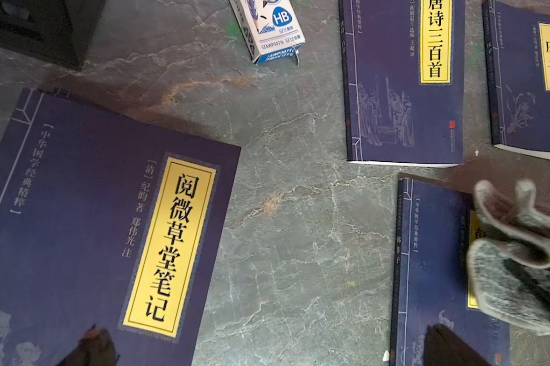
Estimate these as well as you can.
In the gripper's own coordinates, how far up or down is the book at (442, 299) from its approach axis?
down by 16.0 cm
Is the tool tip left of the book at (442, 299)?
yes
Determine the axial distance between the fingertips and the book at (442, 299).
15.6 cm
